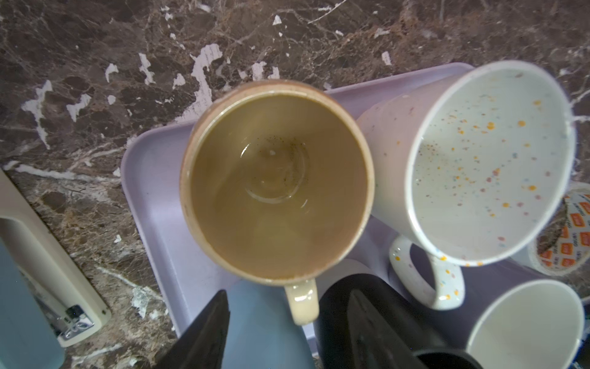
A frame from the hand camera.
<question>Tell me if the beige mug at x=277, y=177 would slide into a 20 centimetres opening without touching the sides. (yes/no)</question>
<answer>yes</answer>
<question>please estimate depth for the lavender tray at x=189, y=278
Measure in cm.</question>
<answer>18.2 centimetres</answer>
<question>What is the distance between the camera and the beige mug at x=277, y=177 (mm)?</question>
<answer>161 millimetres</answer>
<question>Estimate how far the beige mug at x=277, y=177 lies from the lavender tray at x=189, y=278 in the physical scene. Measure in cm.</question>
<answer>11.6 centimetres</answer>
